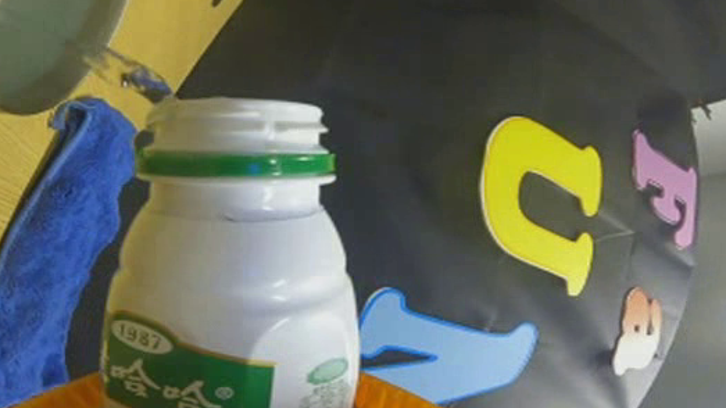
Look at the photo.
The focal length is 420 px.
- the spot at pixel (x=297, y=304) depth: 0.08 m
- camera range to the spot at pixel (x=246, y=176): 0.08 m
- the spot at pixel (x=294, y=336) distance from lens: 0.08 m
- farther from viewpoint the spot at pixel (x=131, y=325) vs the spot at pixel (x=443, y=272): the spot at pixel (x=443, y=272)
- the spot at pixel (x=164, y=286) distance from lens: 0.07 m
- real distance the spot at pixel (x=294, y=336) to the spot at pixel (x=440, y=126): 0.60 m
